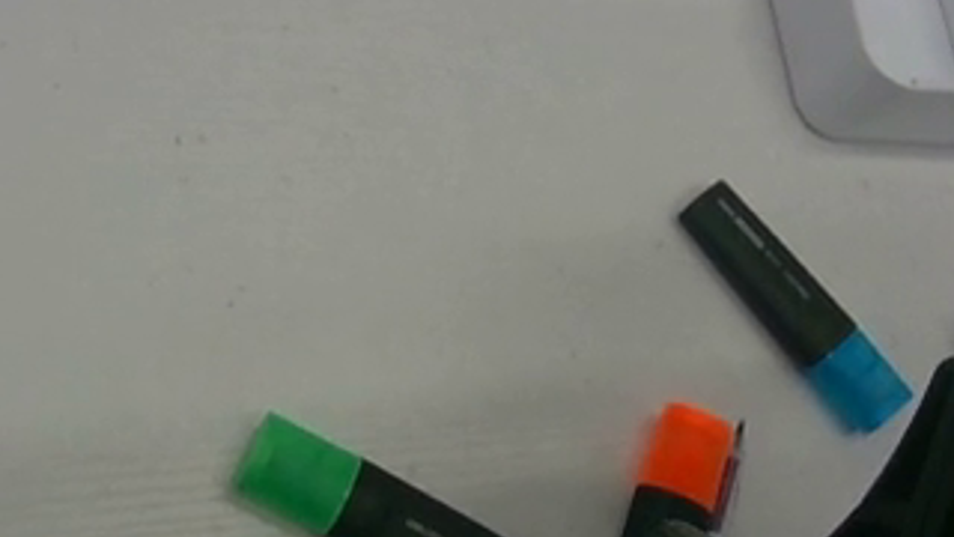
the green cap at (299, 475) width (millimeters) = 33
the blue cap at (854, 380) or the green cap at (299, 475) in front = green cap
